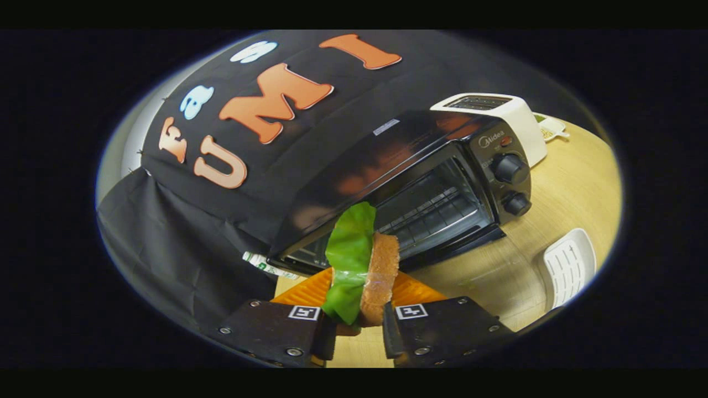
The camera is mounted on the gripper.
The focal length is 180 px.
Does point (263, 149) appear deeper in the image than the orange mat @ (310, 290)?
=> Yes
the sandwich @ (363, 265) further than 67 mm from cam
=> Yes
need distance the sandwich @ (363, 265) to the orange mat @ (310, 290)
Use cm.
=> Roughly 3.8 cm
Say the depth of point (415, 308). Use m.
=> Roughly 0.069 m
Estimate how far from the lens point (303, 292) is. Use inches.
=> Roughly 3.8 in
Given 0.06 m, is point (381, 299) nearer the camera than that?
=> No
